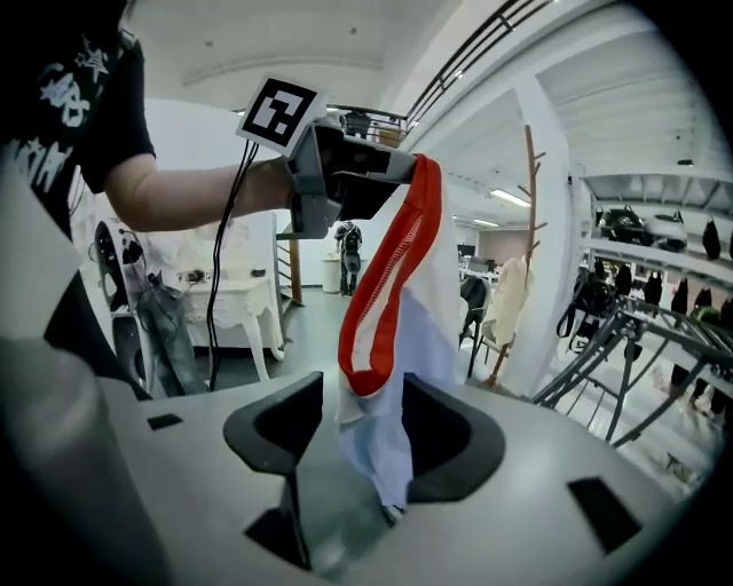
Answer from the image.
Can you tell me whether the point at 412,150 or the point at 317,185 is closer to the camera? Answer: The point at 317,185
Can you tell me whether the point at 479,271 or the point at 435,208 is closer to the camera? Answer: The point at 435,208
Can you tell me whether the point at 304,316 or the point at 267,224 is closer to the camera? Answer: The point at 267,224
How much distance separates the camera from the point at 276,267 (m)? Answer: Approximately 1.45 m
